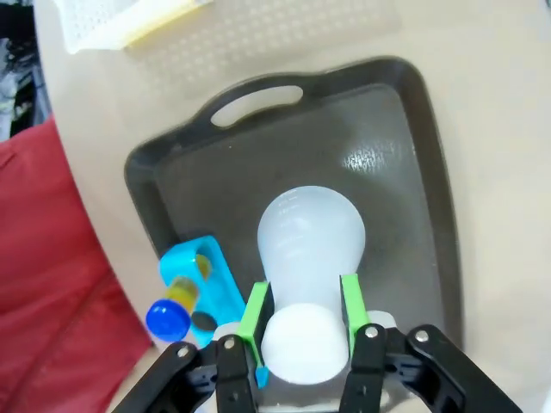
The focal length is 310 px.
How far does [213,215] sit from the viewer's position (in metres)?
0.306

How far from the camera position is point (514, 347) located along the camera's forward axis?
322mm

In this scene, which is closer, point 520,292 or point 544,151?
point 544,151

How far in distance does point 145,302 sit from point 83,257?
10.1cm

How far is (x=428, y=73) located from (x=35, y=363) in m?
0.516

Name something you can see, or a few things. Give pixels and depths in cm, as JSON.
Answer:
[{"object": "flask", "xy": [312, 235], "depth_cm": 18.2}]

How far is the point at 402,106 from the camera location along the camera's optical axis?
0.254 m

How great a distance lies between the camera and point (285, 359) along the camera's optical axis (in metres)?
0.115

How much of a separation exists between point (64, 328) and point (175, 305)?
0.218 m

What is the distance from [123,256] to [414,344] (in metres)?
0.339

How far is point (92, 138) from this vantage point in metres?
0.302

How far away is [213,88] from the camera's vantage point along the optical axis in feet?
0.898

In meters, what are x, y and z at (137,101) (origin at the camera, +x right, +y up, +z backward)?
(-0.144, 0.112, -0.285)

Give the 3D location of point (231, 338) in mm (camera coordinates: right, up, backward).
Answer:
(-17, -46, -105)

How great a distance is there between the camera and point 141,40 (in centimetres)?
26.5

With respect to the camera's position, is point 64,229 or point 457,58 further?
point 64,229

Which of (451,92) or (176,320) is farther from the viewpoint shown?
(451,92)

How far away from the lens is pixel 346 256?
0.570ft
